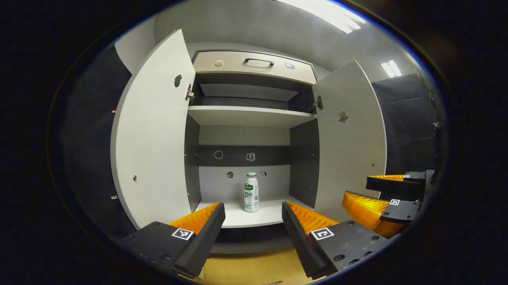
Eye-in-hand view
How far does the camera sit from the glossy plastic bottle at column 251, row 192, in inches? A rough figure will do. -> 19 inches
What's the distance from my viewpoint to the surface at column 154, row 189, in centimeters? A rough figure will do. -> 16 centimeters
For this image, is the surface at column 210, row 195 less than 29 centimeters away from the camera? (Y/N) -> N
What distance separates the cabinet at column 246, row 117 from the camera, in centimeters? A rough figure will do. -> 49 centimeters
